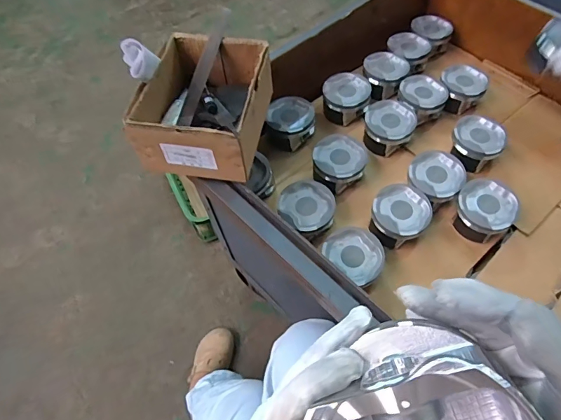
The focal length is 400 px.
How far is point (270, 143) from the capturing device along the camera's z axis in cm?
76.3

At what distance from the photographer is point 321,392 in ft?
0.553

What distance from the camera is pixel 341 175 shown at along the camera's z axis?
660mm

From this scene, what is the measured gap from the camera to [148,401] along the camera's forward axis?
1.028 meters

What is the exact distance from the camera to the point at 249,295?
3.815ft

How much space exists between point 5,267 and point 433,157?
1.250 meters

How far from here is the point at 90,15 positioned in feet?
7.067

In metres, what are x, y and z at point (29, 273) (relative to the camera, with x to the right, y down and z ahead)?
(-0.740, 0.188, 1.238)

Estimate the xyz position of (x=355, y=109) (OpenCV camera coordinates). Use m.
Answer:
(0.147, -0.197, 0.773)

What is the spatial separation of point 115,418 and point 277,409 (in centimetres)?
102.4

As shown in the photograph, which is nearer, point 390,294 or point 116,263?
point 390,294

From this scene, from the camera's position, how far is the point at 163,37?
71.67 inches

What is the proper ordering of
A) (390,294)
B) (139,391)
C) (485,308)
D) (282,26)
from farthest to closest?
(282,26), (139,391), (390,294), (485,308)

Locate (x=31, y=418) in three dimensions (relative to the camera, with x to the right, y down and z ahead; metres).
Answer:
(-0.595, 0.503, 1.001)

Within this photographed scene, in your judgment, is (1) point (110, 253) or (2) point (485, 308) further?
(1) point (110, 253)

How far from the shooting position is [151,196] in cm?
134.4

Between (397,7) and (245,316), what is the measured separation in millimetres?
870

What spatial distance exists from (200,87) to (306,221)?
0.253 metres

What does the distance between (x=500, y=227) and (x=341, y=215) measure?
252 millimetres

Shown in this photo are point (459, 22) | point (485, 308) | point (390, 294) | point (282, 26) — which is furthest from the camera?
point (282, 26)

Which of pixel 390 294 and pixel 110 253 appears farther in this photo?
pixel 110 253

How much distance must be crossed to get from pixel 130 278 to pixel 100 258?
4.99 inches

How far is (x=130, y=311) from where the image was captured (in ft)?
3.835
